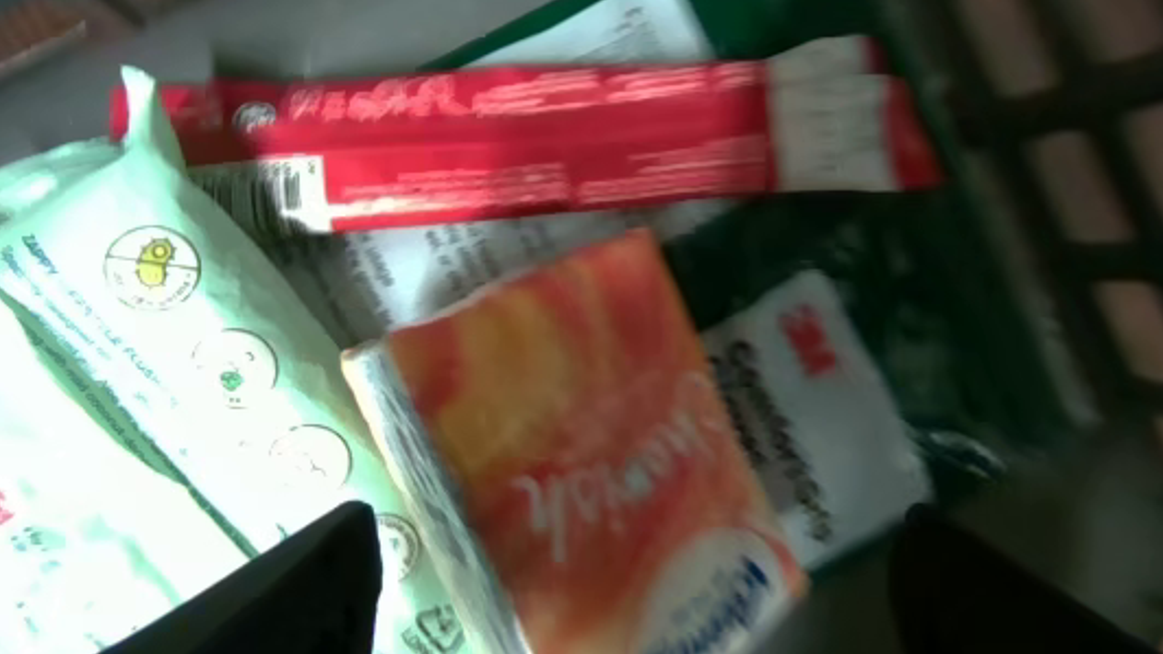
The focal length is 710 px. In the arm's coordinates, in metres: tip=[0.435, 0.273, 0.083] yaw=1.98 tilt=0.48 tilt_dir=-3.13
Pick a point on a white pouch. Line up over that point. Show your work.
White pouch: at (254, 368)
Where the gripper would land: (612, 520)
Error right in the picture ≈ -0.054 m
Error up in the picture ≈ 0.021 m
Picture right, in the arm's axes = (cos(yaw), sin(yaw)) = (cos(1.98), sin(1.98)) = (-0.398, 0.917)
Picture up, in the arm's axes = (-sin(yaw), cos(yaw)) = (-0.917, -0.398)
Move = error right × picture right + error up × picture up = -0.054 × (-0.398, 0.917) + 0.021 × (-0.917, -0.398) = (0.002, -0.058) m
Goal = tip + move = (0.435, 0.273) + (0.002, -0.058) = (0.437, 0.215) m
Distance to move = √(0.002² + (-0.058)²) = 0.058 m
Already lined up (within 0.02 m)? 0.058 ≥ 0.02, so no
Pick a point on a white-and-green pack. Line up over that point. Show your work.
White-and-green pack: at (123, 379)
Where the gripper would land: (612, 520)
Error right in the picture ≈ -0.074 m
Error up in the picture ≈ 0.020 m
Picture right, in the arm's axes = (cos(yaw), sin(yaw)) = (cos(1.98), sin(1.98)) = (-0.398, 0.917)
Picture up, in the arm's axes = (-sin(yaw), cos(yaw)) = (-0.917, -0.398)
Move = error right × picture right + error up × picture up = -0.074 × (-0.398, 0.917) + 0.020 × (-0.917, -0.398) = (0.011, -0.076) m
Goal = tip + move = (0.435, 0.273) + (0.011, -0.076) = (0.446, 0.197) m
Distance to move = √(0.011² + (-0.076)²) = 0.077 m
Already lined up (within 0.02 m)? 0.077 ≥ 0.02, so no
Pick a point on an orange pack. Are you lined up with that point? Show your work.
Orange pack: at (580, 442)
Where the gripper would land: (612, 520)
Error right in the picture ≈ -0.005 m
Error up in the picture ≈ 0.012 m
Picture right, in the arm's axes = (cos(yaw), sin(yaw)) = (cos(1.98), sin(1.98)) = (-0.398, 0.917)
Picture up, in the arm's axes = (-sin(yaw), cos(yaw)) = (-0.917, -0.398)
Move = error right × picture right + error up × picture up = -0.005 × (-0.398, 0.917) + 0.012 × (-0.917, -0.398) = (-0.009, -0.009) m
Goal = tip + move = (0.435, 0.273) + (-0.009, -0.009) = (0.426, 0.264) m
Distance to move = √((-0.009)² + (-0.009)²) = 0.013 m
Lined up (within 0.02 m)? 0.013 < 0.02, so yes
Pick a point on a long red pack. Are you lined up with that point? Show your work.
Long red pack: at (538, 127)
Where the gripper would land: (612, 520)
Error right in the picture ≈ -0.010 m
Error up in the picture ≈ 0.063 m
Picture right, in the arm's axes = (cos(yaw), sin(yaw)) = (cos(1.98), sin(1.98)) = (-0.398, 0.917)
Picture up, in the arm's axes = (-sin(yaw), cos(yaw)) = (-0.917, -0.398)
Move = error right × picture right + error up × picture up = -0.010 × (-0.398, 0.917) + 0.063 × (-0.917, -0.398) = (-0.054, -0.034) m
Goal = tip + move = (0.435, 0.273) + (-0.054, -0.034) = (0.381, 0.239) m
Distance to move = √((-0.054)² + (-0.034)²) = 0.064 m
Lined up (within 0.02 m)? 0.064 ≥ 0.02, so no
